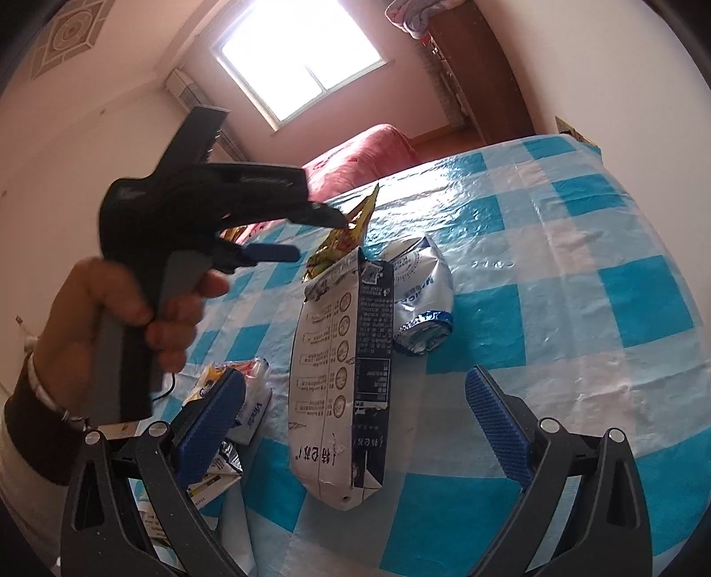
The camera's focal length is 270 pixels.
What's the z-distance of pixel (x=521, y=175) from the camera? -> 21.6 centimeters.
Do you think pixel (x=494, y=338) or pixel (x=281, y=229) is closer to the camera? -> Pixel (x=494, y=338).
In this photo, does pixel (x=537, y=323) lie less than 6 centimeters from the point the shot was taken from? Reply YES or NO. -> NO.
